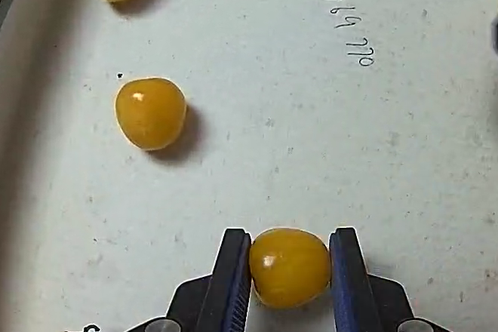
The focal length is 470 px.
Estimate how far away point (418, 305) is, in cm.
14.0
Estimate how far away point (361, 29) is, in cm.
17.3
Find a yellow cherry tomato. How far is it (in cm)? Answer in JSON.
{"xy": [292, 268], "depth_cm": 11.2}
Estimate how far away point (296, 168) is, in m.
0.151
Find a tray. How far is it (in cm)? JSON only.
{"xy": [392, 126], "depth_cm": 16.1}
